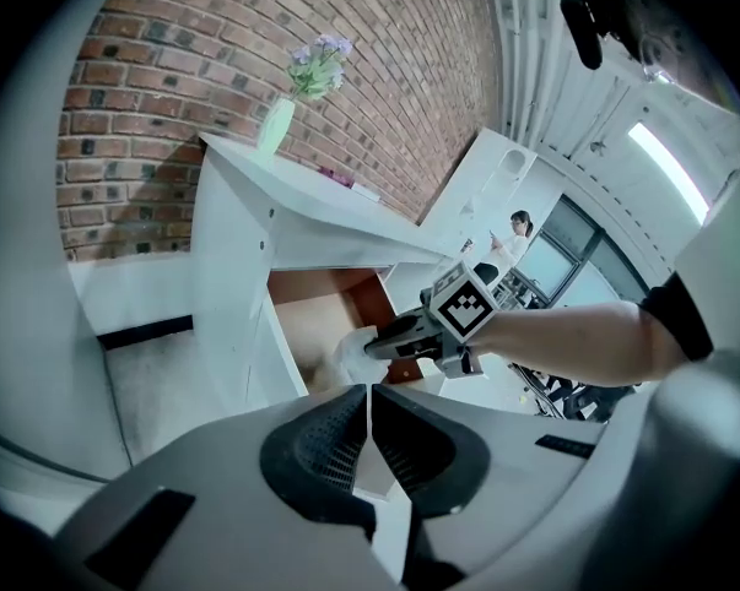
Could you check if the point at x=398, y=139 is closer to the camera than 500 mm?

No.

What's the z-distance of the point at x=500, y=347 from the camera in millimeters?

236 mm.

Tell me the distance from the camera to the point at x=474, y=224. Measure in millimeters.

2058 mm.

I need to know: is the point at x=290, y=135 nearer the camera than the point at x=260, y=171 is?

No.

what depth is the point at x=449, y=195 at
Measure in millimeters.

1592 mm.

How far does the camera sit from the point at x=525, y=255 in millimeters?

2507 mm.

